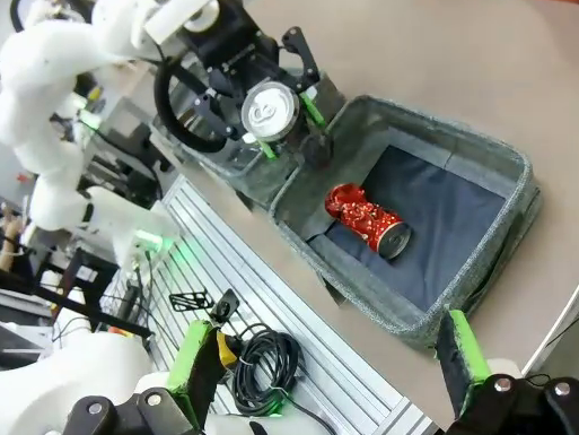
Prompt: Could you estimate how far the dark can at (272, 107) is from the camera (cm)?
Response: 38 cm or so.

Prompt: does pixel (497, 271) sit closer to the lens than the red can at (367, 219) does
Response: Yep.

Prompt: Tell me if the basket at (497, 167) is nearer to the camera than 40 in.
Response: Yep.

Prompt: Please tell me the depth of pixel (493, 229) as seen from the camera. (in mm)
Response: 347 mm or so.

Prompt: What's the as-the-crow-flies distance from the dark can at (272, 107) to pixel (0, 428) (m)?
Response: Close to 0.40 m.

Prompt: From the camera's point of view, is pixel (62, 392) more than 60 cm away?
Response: Nope.

